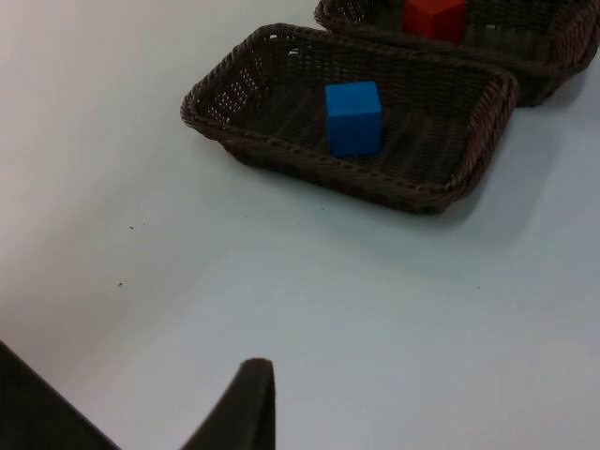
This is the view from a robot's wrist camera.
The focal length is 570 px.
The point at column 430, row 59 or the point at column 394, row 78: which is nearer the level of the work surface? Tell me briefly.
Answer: The point at column 394, row 78 is lower.
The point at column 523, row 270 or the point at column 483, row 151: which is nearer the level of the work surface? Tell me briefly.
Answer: The point at column 523, row 270 is lower.
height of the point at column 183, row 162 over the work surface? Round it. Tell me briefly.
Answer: It's 0cm up.
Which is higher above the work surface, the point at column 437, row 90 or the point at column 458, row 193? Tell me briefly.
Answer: The point at column 458, row 193 is higher.
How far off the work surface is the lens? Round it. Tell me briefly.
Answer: The camera is at 39cm.
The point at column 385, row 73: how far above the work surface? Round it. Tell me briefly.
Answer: Its height is 4cm.
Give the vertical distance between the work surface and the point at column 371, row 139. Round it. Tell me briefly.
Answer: Its height is 3cm.
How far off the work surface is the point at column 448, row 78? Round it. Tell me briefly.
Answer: Its height is 5cm.
